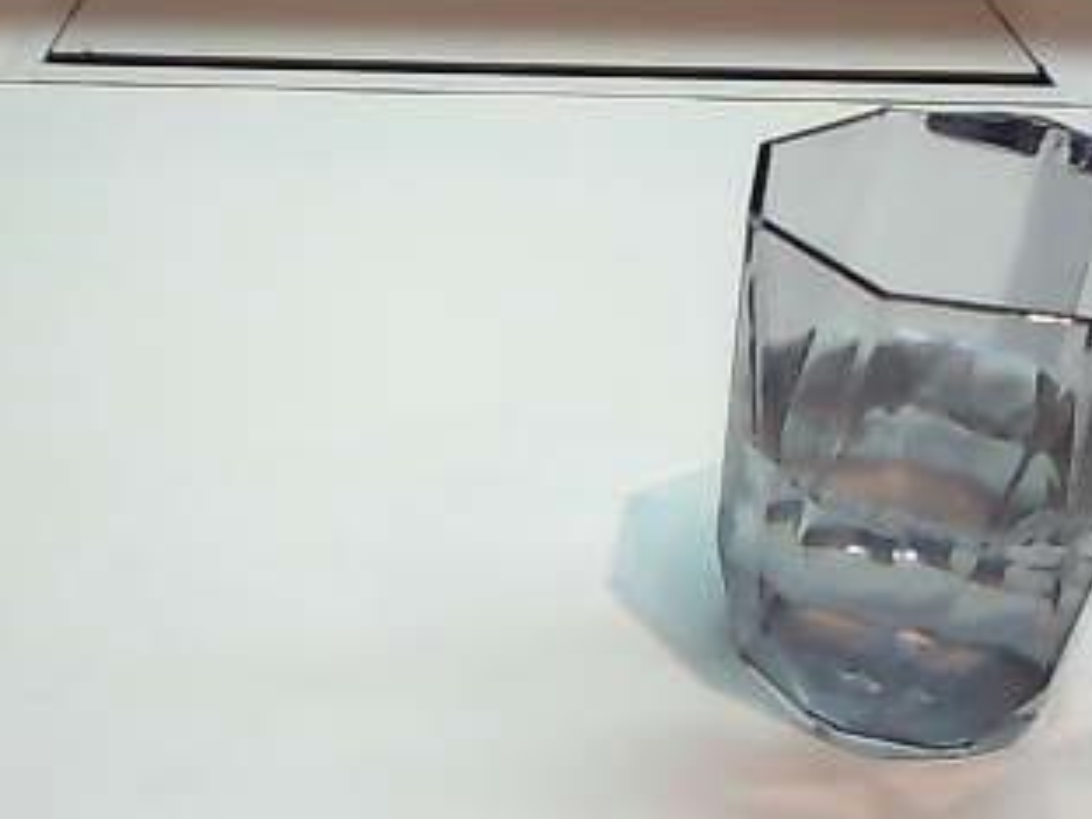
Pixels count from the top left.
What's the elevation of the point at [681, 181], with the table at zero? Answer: 0.0 cm
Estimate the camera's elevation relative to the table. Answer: 23.4 cm
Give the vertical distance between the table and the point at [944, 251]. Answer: 7.6 cm
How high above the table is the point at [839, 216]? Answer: 8.6 cm
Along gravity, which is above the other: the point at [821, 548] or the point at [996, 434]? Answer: the point at [996, 434]
